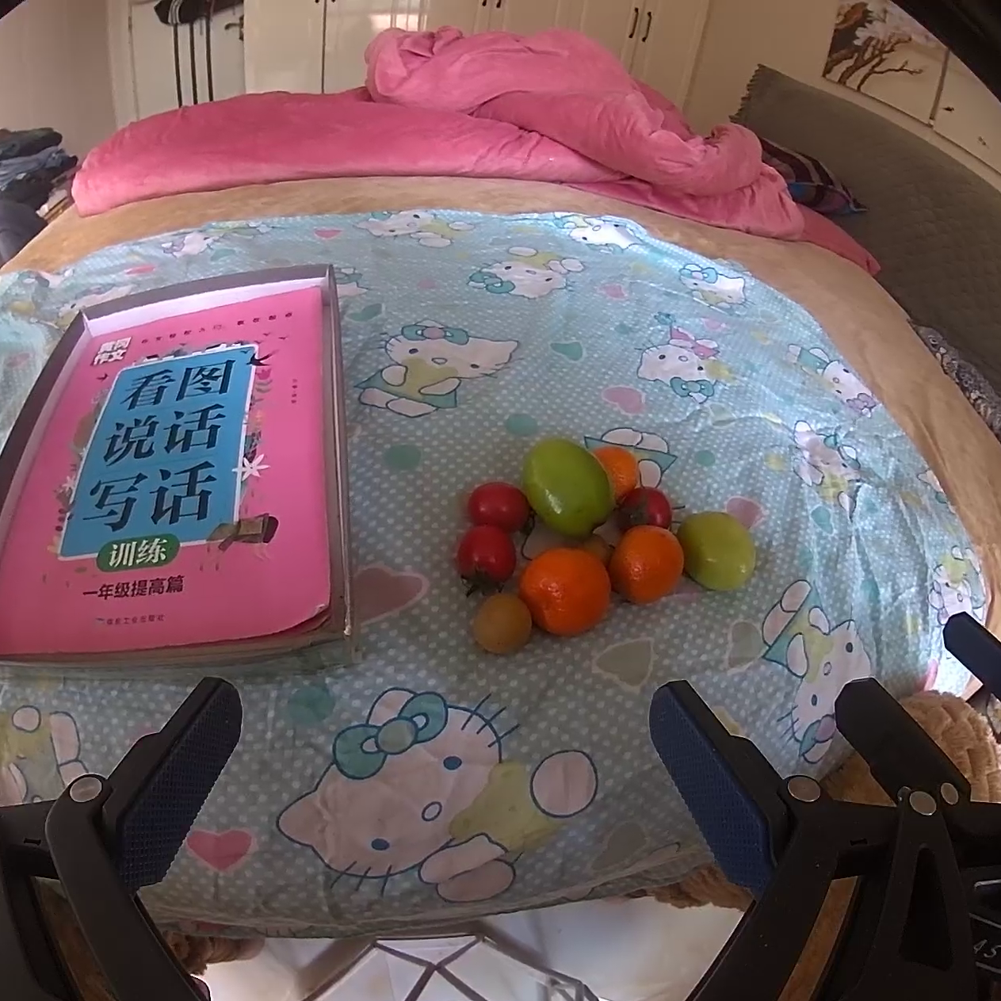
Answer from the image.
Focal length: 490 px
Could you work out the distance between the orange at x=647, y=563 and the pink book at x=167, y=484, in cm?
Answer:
Roughly 25.8 cm.
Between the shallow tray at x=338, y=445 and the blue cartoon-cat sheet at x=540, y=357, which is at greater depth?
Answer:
The farther one is the blue cartoon-cat sheet.
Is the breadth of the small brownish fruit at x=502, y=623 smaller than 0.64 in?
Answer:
No.
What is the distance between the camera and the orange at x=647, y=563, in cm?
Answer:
Estimated at 22.5 cm.
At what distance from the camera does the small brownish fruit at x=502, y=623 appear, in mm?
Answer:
Around 214 mm.
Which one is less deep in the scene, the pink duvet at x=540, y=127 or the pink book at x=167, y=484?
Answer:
The pink book is nearer the lens.
